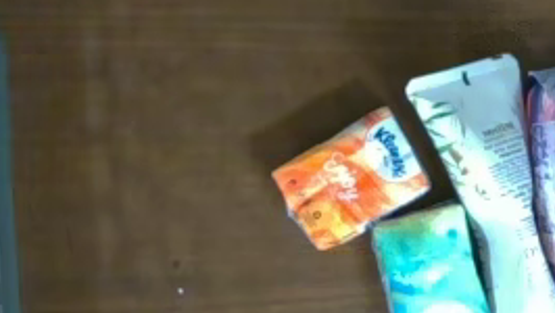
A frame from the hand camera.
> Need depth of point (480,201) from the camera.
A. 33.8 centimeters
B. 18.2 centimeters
A
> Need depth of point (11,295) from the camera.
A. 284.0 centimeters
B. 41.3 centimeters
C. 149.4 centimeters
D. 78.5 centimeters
B
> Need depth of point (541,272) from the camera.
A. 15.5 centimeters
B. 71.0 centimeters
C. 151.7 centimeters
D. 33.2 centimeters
D
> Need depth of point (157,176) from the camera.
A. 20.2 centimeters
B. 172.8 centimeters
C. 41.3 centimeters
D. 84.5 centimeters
C
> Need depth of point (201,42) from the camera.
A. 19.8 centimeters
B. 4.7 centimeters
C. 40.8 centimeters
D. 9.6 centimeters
C
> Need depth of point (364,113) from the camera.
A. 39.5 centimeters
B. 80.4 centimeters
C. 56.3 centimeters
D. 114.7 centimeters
A
